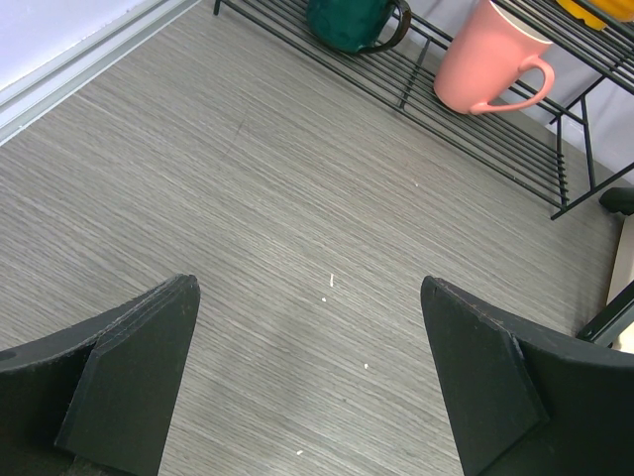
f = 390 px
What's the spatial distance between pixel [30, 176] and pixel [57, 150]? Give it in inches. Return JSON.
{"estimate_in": 1.0}
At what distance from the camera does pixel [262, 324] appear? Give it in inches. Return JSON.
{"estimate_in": 10.3}
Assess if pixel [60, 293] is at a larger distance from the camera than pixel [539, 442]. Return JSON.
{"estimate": true}
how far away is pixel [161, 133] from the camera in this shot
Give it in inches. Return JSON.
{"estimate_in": 11.9}
